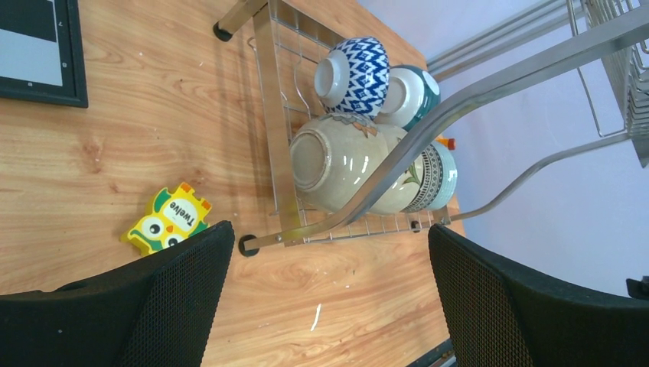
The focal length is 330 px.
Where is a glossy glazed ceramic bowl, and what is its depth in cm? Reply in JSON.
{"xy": [352, 72], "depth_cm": 38.4}
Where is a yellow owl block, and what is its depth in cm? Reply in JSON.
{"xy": [172, 222], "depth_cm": 28.4}
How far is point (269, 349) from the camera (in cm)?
34.3
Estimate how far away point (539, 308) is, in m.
0.069
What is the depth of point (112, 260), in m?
0.259
